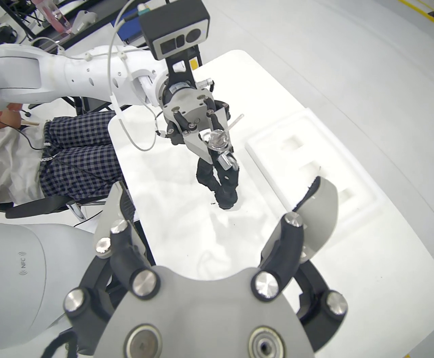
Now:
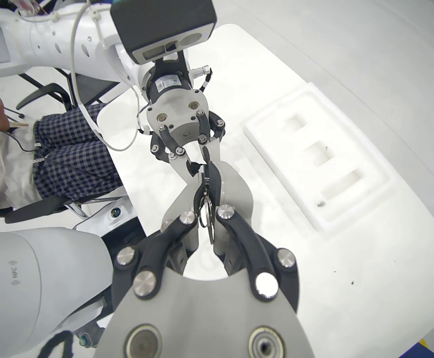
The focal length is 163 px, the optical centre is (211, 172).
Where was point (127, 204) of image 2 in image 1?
hidden
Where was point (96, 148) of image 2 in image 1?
[103, 152]
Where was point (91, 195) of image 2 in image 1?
[93, 197]
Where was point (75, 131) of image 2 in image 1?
[85, 135]
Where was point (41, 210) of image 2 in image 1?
[43, 208]
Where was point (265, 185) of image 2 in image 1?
[263, 198]
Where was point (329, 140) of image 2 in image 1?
[322, 160]
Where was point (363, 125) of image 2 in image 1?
[357, 148]
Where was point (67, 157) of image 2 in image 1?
[75, 159]
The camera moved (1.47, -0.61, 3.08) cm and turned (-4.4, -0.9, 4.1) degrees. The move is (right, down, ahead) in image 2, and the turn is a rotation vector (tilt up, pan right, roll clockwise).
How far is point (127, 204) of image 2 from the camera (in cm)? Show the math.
Match in image 1: hidden, so can't triangulate
Depth by eye ~ 72.7 cm
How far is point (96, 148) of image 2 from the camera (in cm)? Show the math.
Match in image 1: (103, 152)
Lens distortion: small
Without the rotation = (103, 152) rotated by (4.4, 0.9, -4.1) degrees = (104, 147)
Shift in x = 104 - 96 = 8 px, too small to triangulate
Depth by eye ~ 59.6 cm
